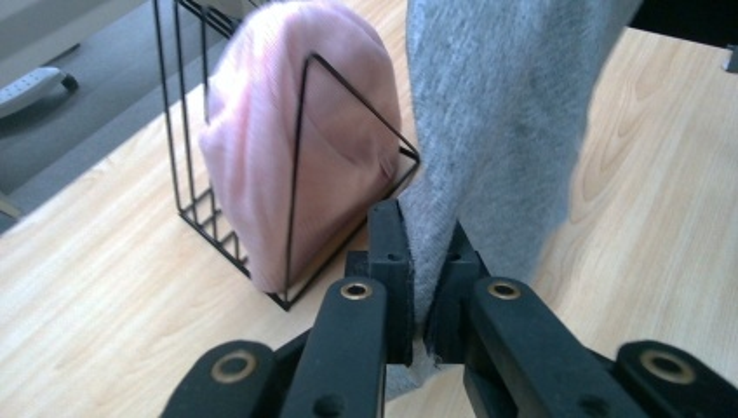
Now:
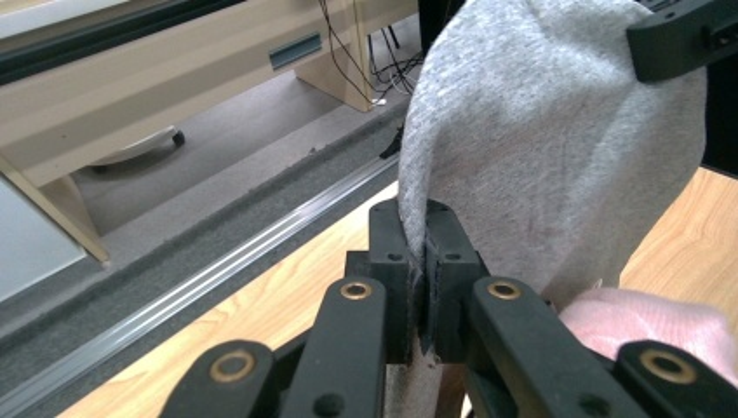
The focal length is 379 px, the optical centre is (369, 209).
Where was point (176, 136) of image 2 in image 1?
[66, 81]
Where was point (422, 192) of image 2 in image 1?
moved
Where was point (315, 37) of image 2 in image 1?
out of view
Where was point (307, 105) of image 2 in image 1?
[205, 30]
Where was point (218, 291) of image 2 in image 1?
hidden
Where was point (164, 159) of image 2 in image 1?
[59, 107]
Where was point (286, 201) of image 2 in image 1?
hidden
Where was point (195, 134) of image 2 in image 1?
[89, 76]
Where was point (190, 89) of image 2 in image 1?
[58, 17]
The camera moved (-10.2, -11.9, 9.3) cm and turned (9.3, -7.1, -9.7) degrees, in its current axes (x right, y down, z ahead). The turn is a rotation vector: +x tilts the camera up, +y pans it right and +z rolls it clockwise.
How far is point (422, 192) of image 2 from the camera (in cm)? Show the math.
Match in image 1: it moved, so can't triangulate
Depth ≈ 9.1 cm
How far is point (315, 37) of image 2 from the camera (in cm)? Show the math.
Match in image 1: out of view, so can't triangulate
Depth ≈ 136.5 cm
